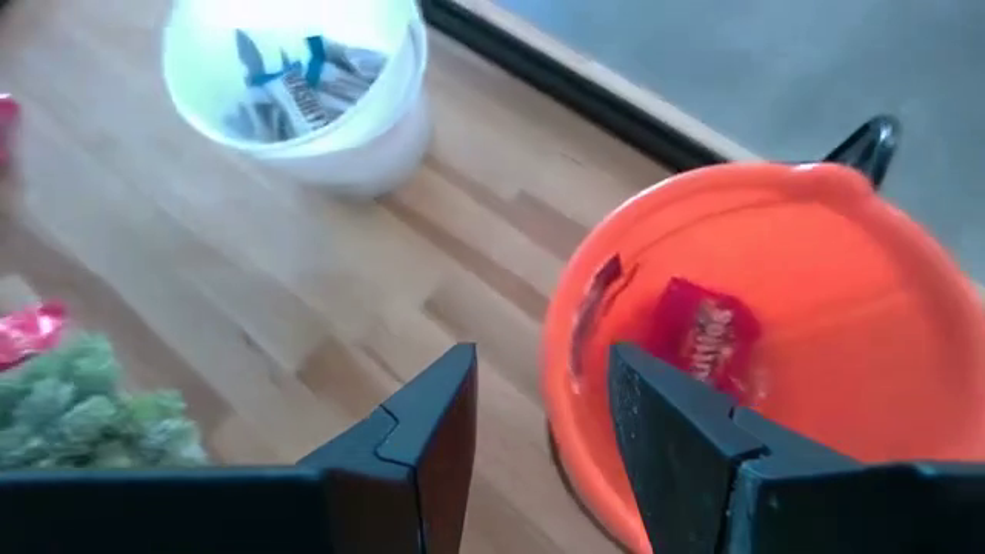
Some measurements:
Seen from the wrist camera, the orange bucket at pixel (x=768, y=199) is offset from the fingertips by 104 mm to the right.
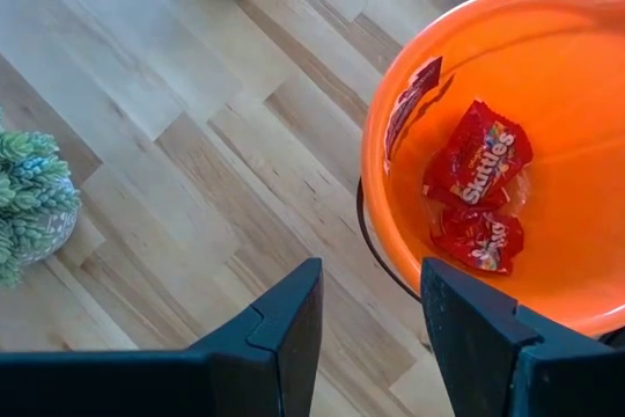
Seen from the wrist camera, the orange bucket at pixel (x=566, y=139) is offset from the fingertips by 142 mm to the right.
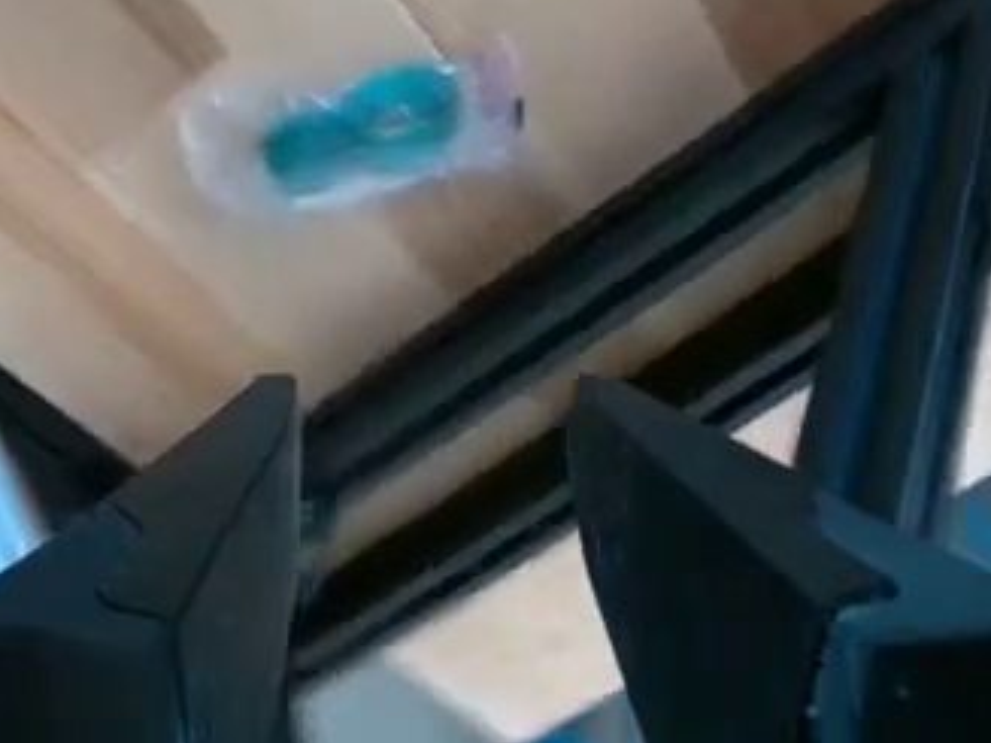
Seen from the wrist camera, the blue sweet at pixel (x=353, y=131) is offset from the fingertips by 12 mm to the left.
